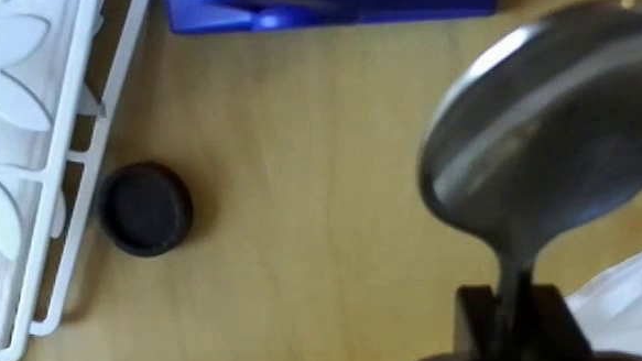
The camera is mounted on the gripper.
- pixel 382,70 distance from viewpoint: 25.5 centimeters
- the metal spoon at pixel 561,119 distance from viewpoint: 13.7 centimeters
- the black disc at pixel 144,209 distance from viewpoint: 27.3 centimeters
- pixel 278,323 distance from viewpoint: 27.9 centimeters
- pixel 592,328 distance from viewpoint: 24.7 centimeters
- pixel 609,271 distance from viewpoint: 24.7 centimeters
